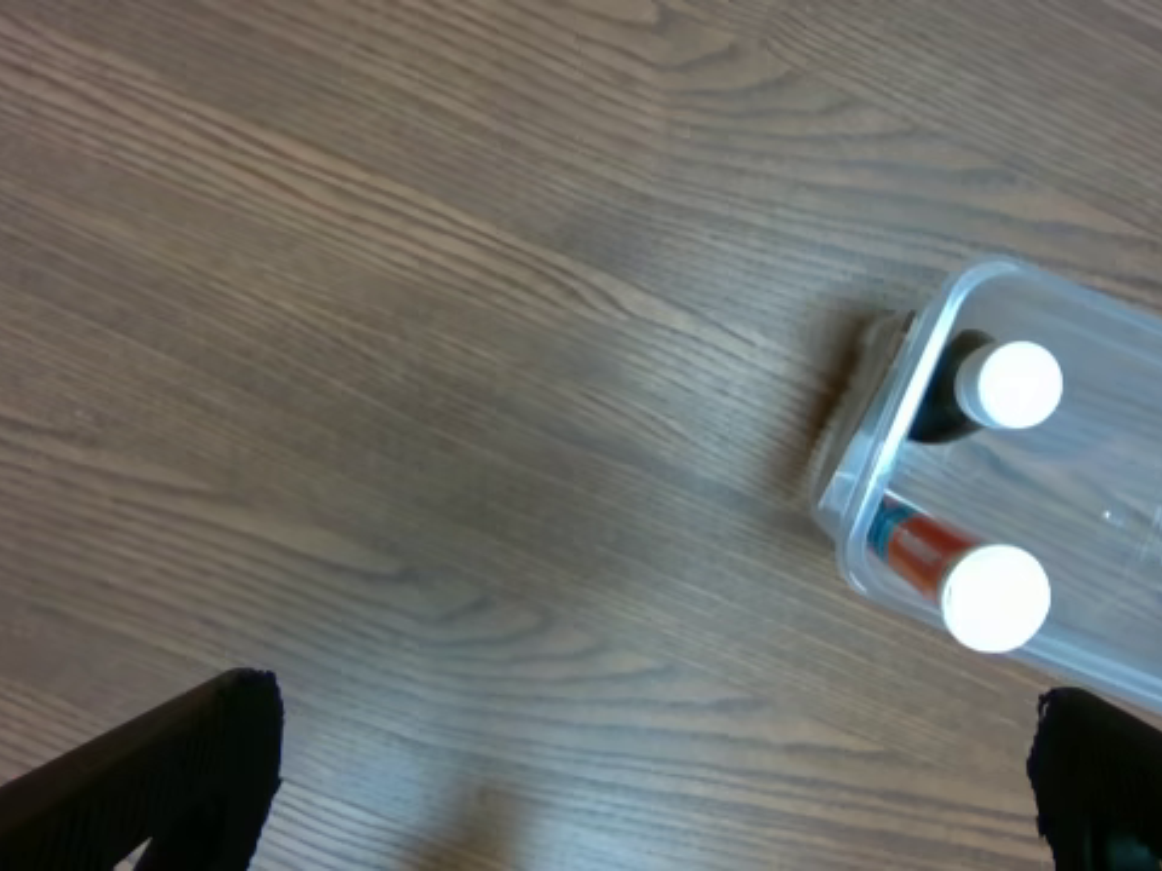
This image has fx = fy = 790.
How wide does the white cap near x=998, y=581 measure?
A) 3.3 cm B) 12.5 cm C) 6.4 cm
A
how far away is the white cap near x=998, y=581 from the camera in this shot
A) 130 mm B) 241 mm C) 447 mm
B
